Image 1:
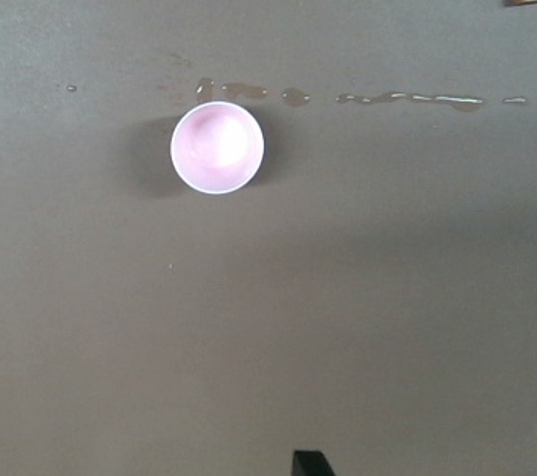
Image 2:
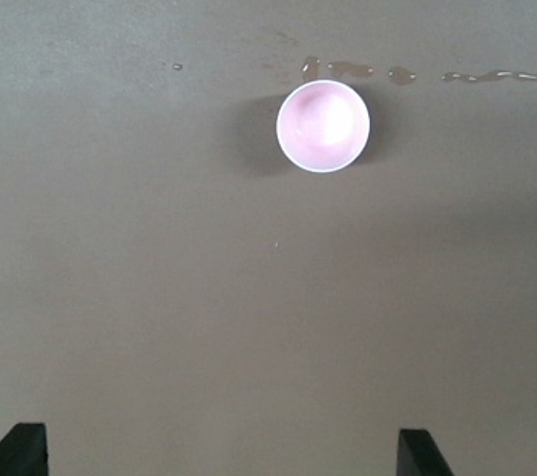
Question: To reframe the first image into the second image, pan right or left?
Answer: left

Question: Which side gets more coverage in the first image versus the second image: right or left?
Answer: right

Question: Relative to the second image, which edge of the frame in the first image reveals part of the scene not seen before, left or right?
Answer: right

